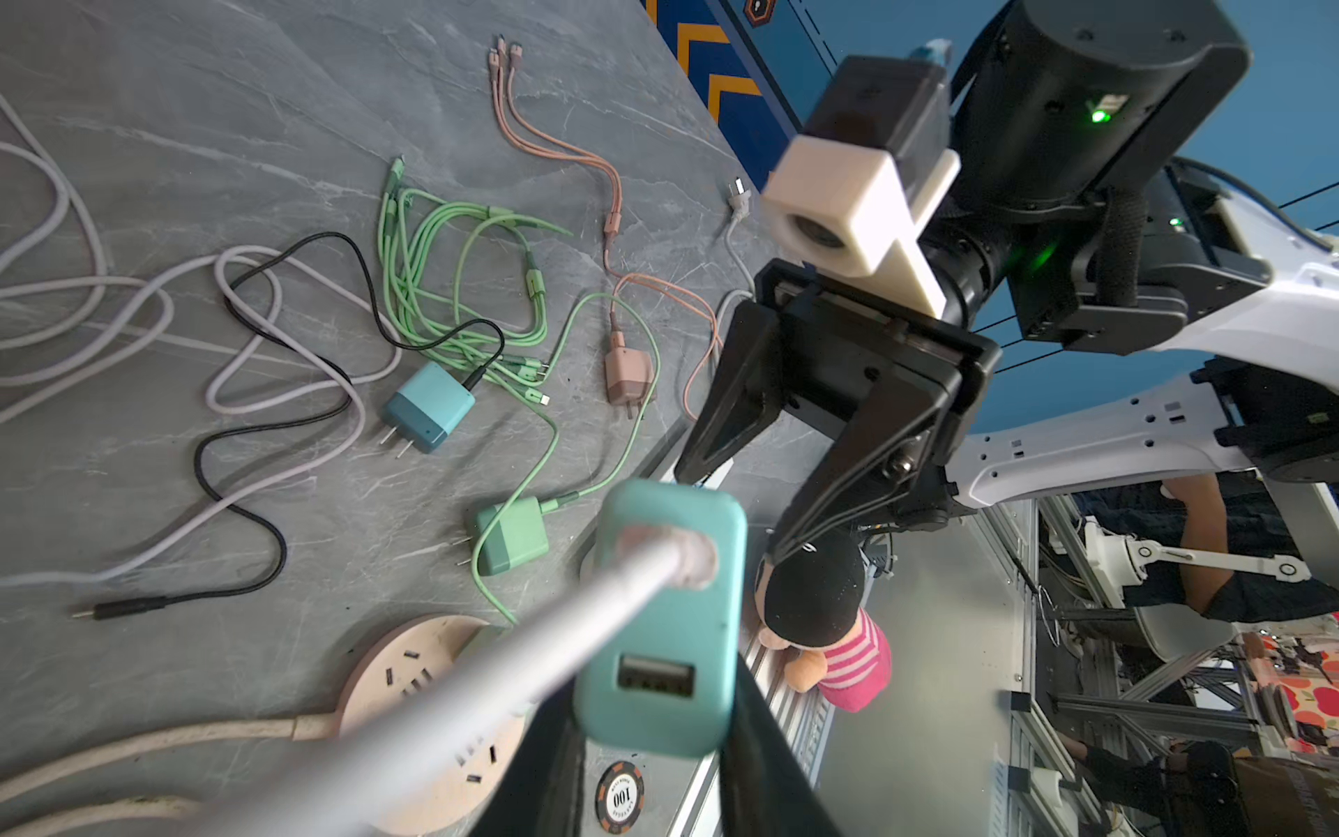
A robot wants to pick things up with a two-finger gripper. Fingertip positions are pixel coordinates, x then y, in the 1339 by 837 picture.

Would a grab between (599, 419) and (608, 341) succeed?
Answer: No

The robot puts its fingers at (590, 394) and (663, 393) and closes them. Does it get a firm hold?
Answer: Yes

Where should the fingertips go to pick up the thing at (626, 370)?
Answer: [[586, 360], [657, 368]]

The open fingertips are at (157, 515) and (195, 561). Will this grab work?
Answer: Yes

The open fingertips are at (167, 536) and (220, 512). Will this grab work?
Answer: No

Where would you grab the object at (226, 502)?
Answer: [[188, 490], [235, 537]]

